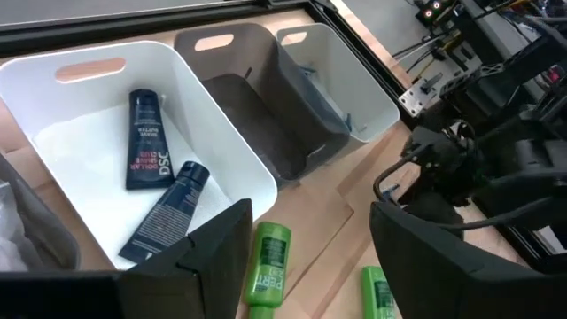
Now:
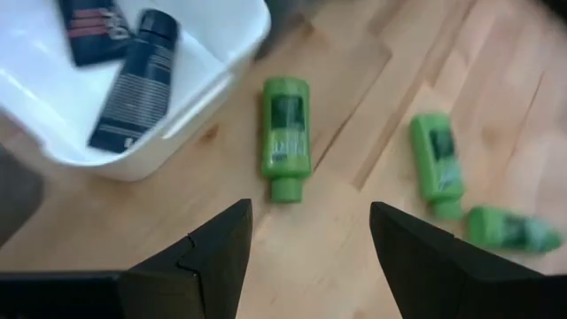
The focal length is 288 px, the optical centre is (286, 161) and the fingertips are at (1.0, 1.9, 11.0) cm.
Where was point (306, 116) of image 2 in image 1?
[286, 256]
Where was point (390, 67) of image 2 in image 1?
[351, 221]
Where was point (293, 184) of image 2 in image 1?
[266, 312]
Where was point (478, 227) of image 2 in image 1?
out of view
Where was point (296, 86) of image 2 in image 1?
[282, 233]
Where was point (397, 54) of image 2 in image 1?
[357, 212]
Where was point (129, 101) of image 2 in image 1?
[160, 224]
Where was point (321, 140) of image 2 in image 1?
[292, 275]
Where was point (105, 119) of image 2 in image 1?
[137, 235]
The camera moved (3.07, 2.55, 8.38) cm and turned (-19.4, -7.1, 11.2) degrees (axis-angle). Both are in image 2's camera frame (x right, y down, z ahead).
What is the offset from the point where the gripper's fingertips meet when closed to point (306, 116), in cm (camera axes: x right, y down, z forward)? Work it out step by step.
Match in image 1: (286, 256)
Lens distortion: small
Corrected for the turn = (286, 256) rotated by (19.4, 7.1, -11.2) degrees = (330, 151)
Parallax in y = 151 - 116 = 35 px
Pixels from centre = 151 - 161 = -10 px
Depth = (focal length × move down - pixels from centre × move ahead) / parallax = (288 × 2.55 - (-10) × 8.38) / 35 = (734.4 - (-83.8)) / 35 = 818.2 / 35 = 23.4 cm
Right of the camera = (x - centre x) × depth / focal length = (306 - 286) × 23.4 / 288 = 1.6 cm
Down from the camera = (y - centre y) × depth / focal length = (116 - 161) × 23.4 / 288 = -3.7 cm
From the fingertips = (right, down, depth) - fingertips = (1.6, -3.7, 23.4) - (1.0, 1.9, 11.0) = (0.6, -5.6, 12.4) cm
If I closed now, would that point be between the fingertips? no
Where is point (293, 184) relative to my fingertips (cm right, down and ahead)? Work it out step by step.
Match in image 1: (266, 312)
Lens distortion: small
Corrected for the turn = (266, 312) rotated by (19.4, 7.1, -11.2) degrees = (320, 201)
Parallax in x = 320 - 293 = 27 px
Pixels from centre = 320 - 286 = 34 px
Depth = (focal length × move right - pixels from centre × move ahead) / parallax = (288 × 3.07 - 34 × 8.38) / 27 = (884.16 - 284.92) / 27 = 599.24 / 27 = 22.2 cm
Right of the camera = (x - centre x) × depth / focal length = (293 - 286) × 22.2 / 288 = 0.5 cm
Down from the camera = (y - centre y) × depth / focal length = (184 - 161) × 22.2 / 288 = 1.8 cm
From the fingertips = (right, down, depth) - fingertips = (0.5, 1.8, 22.2) - (1.0, 1.9, 11.0) = (-0.5, -0.1, 11.2) cm
If I closed now, would that point be between the fingertips? no
